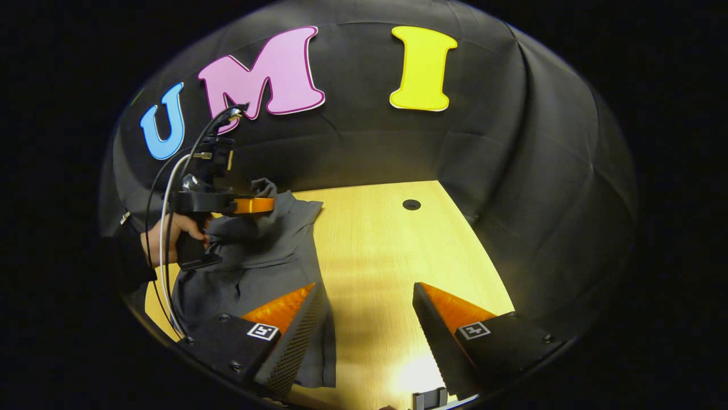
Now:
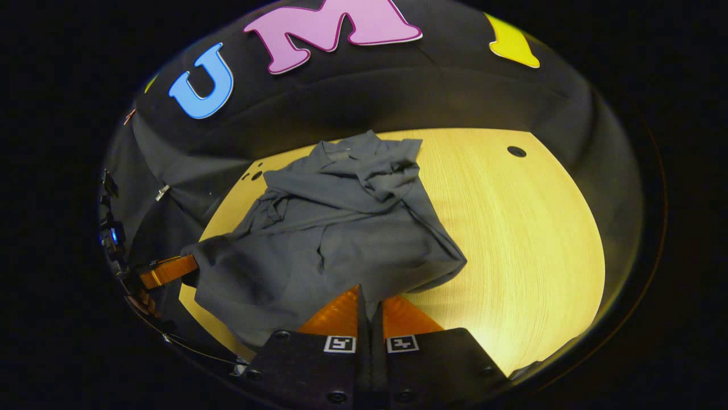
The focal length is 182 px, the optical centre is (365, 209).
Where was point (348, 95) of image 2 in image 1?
[269, 160]
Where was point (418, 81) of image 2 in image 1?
[323, 149]
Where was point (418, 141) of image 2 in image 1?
[320, 203]
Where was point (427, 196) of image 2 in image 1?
[315, 253]
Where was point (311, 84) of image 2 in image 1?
[241, 149]
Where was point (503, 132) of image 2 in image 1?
[406, 185]
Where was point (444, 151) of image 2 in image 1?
[343, 210]
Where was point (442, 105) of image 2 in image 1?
[346, 167]
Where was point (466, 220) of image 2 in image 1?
[342, 270]
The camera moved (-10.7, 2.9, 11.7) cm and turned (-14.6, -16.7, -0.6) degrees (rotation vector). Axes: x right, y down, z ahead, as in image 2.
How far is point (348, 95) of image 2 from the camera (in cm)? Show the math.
Match in image 1: (269, 160)
Lens distortion: too large to triangulate
Depth: about 38.3 cm
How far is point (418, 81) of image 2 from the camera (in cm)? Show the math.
Match in image 1: (323, 149)
Lens distortion: too large to triangulate
Depth: about 31.7 cm
